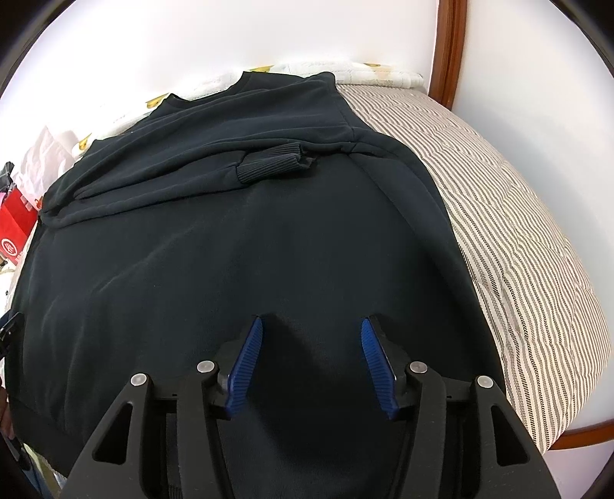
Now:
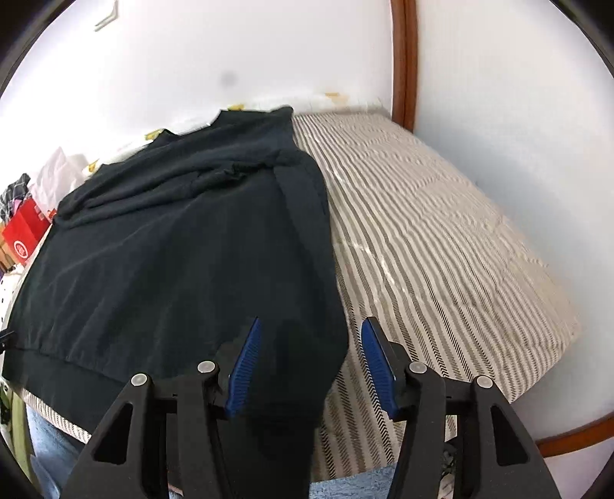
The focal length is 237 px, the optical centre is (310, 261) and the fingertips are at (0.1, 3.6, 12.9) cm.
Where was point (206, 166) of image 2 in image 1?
[252, 144]
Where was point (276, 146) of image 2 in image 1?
[348, 125]
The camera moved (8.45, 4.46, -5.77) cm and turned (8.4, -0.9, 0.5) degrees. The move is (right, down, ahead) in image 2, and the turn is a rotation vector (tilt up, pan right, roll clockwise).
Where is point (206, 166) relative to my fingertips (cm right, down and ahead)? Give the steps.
In image 1: (252, 144)
Lens distortion: too large to triangulate
Depth ~ 26.5 cm
Right of the camera ~ -13.3 cm
Down from the camera ~ -12.2 cm
Offset = (right, down, depth) - fingertips = (-13.3, -12.2, 26.5) - (0.1, 3.6, 12.9) = (-13.4, -15.8, 13.6) cm
Between the fingers? no
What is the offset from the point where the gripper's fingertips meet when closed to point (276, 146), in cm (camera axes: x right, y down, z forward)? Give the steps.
In image 1: (348, 125)
Lens distortion: too large to triangulate
Depth ~ 27.7 cm
Right of the camera ~ -4.3 cm
Down from the camera ~ -14.7 cm
Offset = (right, down, depth) - fingertips = (-4.3, -14.7, 27.7) - (0.1, 3.6, 12.9) = (-4.4, -18.3, 14.8) cm
Between the fingers? no
